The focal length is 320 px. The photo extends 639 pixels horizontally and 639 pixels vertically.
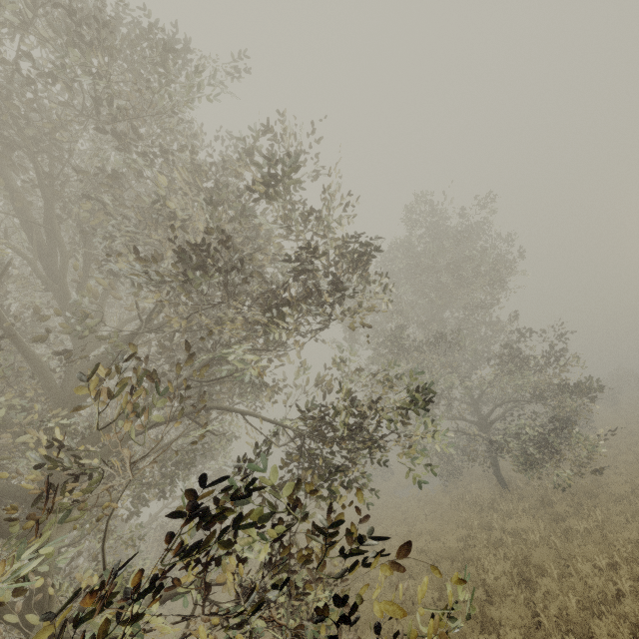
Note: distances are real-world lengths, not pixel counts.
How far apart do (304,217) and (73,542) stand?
8.13 metres

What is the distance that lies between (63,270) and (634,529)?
1672 centimetres

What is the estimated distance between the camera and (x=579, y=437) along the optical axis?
11.9 m

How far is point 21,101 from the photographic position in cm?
568

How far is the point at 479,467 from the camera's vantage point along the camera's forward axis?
21984 millimetres

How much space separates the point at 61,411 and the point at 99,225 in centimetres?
413

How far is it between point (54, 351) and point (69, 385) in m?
1.68

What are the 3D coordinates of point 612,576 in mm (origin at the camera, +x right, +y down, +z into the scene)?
(7262, 6371, 7918)

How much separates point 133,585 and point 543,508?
16.2 meters

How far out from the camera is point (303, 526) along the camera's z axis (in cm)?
2136

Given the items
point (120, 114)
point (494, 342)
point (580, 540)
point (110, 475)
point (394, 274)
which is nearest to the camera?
point (120, 114)

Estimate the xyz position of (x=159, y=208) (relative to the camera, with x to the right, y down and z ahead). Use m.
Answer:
(-3.13, -2.18, 6.25)

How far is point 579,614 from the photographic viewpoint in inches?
281

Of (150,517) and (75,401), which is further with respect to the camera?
(150,517)

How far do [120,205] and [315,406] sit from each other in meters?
5.80

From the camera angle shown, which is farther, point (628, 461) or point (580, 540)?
point (628, 461)

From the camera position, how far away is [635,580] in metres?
7.56

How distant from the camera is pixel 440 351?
1880 cm

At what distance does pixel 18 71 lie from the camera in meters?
5.09

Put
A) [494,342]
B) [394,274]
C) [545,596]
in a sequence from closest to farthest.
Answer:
1. [545,596]
2. [394,274]
3. [494,342]

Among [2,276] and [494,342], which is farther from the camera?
[494,342]

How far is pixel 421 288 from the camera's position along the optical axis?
16.9 metres
